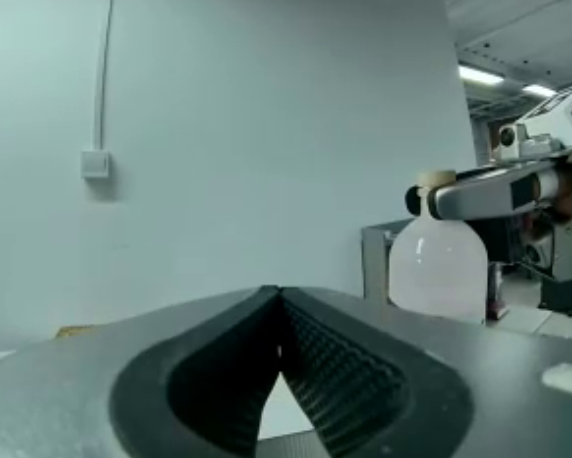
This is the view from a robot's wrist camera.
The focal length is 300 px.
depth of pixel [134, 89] Relative to the camera, pixel [134, 89] sits at a depth of 87.8 centimeters.
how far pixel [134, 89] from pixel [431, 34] In the real scene, pixel [134, 89] and pixel [431, 34] are separated by 174.0 centimeters, point to point.
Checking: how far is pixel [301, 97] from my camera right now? The camera is separated from pixel [301, 97] by 114.9 centimeters.
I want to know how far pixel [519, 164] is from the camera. Pixel [519, 164] has a depth from the camera of 22.3 centimeters.
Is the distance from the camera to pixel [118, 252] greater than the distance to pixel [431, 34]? No.
